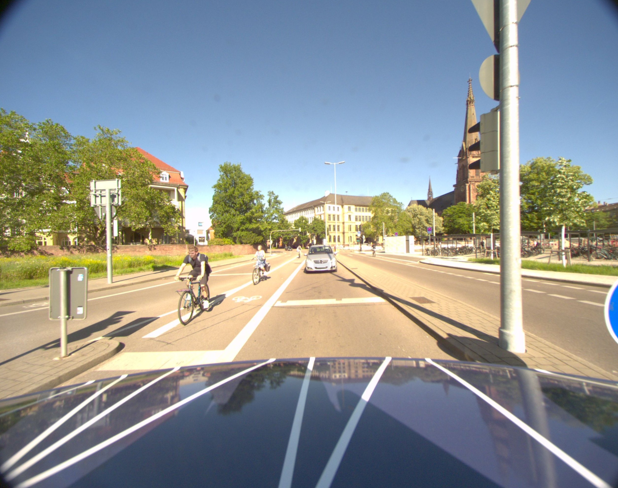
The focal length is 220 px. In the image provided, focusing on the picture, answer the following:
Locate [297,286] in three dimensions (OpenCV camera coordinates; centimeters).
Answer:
(-49, 177, 943)

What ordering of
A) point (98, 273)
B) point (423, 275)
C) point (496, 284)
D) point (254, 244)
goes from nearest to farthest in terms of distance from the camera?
point (496, 284) → point (423, 275) → point (98, 273) → point (254, 244)

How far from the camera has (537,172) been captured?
51676mm

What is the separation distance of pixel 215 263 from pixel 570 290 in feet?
82.4

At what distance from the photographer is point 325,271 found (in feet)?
41.5

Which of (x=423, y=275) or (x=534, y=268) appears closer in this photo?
(x=423, y=275)

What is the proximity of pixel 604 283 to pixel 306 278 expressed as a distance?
11627 millimetres

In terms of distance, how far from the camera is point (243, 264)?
23541 millimetres

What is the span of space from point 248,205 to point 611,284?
57.3 metres

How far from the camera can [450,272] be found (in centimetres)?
1252

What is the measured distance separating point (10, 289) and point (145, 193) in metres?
28.9

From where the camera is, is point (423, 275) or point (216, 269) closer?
point (423, 275)

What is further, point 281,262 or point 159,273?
point 281,262

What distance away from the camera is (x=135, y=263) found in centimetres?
1737

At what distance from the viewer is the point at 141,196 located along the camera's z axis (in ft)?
105

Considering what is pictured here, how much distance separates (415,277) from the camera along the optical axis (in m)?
10.5

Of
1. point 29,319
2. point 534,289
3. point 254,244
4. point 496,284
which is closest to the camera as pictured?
point 29,319

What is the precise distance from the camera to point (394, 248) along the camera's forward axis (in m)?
36.8

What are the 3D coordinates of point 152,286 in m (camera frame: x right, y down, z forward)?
(-7.96, 2.15, 11.62)

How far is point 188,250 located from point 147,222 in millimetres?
7723

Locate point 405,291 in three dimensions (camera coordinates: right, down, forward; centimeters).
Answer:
(304, 148, 700)

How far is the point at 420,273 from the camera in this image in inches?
482

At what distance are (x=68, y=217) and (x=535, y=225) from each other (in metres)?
82.9
